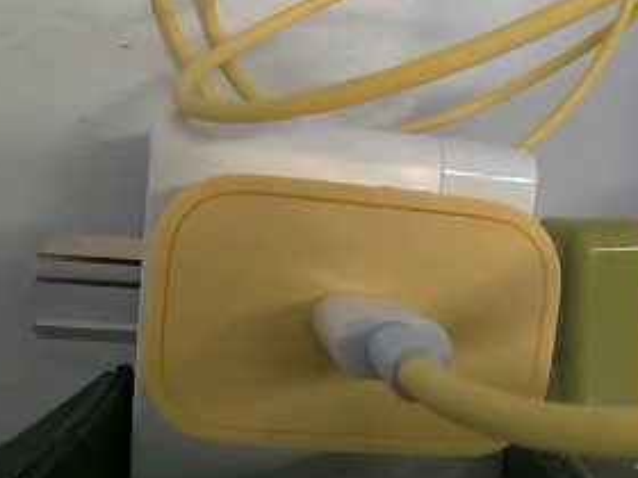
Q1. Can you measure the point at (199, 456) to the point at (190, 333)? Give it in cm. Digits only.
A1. 2.6

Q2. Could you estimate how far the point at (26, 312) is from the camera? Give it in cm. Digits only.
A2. 16.6

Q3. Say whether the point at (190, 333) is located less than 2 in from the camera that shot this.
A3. no

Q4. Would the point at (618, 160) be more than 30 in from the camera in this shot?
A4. no

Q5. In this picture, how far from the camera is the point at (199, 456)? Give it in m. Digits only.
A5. 0.126

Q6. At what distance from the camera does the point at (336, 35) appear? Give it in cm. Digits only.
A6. 21.8

